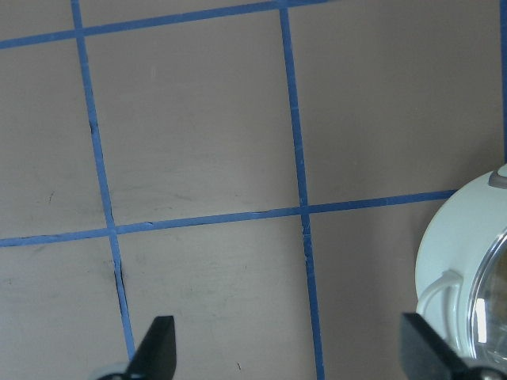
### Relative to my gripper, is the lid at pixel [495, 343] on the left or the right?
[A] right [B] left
A

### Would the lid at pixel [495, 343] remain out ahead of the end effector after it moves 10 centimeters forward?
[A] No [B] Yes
B

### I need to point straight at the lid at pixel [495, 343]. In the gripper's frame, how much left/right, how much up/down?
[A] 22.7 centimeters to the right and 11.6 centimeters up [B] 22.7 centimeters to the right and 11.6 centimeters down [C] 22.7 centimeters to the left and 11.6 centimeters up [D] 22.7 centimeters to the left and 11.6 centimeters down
B

